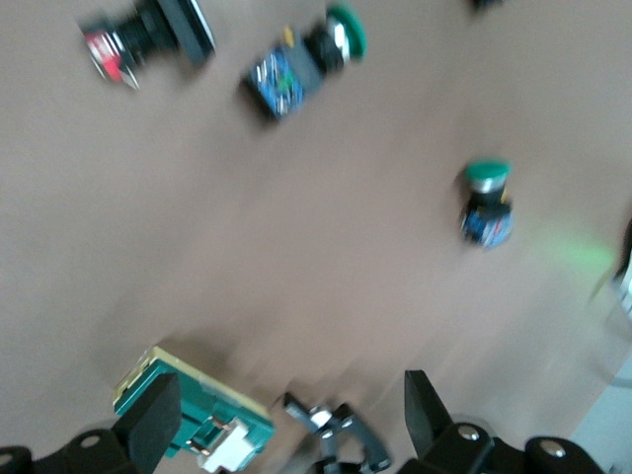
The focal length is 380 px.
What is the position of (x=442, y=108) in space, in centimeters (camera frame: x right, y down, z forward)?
(10.6, -11.1, 32.3)

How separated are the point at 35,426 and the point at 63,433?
0.019m

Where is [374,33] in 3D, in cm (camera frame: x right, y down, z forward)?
(4.1, -15.0, 27.7)

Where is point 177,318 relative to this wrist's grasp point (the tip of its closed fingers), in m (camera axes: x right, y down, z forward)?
(-0.093, -0.001, 0.116)

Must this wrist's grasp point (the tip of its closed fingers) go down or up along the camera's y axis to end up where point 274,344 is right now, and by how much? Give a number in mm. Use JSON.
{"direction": "down", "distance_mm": 30}

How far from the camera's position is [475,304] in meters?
0.419

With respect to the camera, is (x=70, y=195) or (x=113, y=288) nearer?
(x=70, y=195)

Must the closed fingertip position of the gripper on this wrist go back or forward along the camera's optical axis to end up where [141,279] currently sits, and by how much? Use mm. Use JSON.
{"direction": "forward", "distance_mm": 97}

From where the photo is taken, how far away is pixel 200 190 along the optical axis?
25.9 centimetres

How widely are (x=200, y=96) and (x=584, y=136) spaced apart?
40.2 centimetres

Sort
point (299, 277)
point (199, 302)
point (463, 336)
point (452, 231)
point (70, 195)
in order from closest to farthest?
point (70, 195) < point (199, 302) < point (299, 277) < point (452, 231) < point (463, 336)

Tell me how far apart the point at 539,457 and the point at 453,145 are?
29.0cm

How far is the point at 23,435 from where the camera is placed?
0.259m

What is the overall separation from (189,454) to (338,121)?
0.982ft

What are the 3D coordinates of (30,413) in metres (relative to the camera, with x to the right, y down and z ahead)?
(-0.195, 0.118, 0.256)

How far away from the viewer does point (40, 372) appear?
25.1 centimetres

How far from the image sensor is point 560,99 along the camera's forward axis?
1.243 ft

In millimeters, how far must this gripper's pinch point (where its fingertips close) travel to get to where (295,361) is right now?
182

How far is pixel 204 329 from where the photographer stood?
29.2 centimetres

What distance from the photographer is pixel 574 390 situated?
0.577 meters

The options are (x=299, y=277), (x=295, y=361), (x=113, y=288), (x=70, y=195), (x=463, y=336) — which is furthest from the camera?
(x=463, y=336)

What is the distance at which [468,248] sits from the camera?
15.25 inches

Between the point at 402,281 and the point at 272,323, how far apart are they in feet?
0.428

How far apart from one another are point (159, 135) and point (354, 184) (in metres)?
0.148

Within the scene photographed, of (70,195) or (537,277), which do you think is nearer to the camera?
(70,195)

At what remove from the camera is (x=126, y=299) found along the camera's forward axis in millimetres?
261

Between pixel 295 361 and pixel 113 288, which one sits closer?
pixel 113 288
